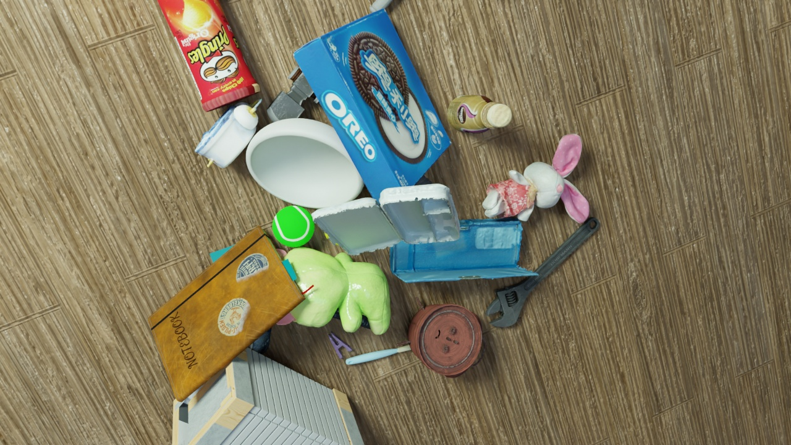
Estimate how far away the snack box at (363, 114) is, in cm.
82.4
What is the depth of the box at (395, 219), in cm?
81.3
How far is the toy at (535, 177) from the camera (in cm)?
95.8
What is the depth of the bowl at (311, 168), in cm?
84.8
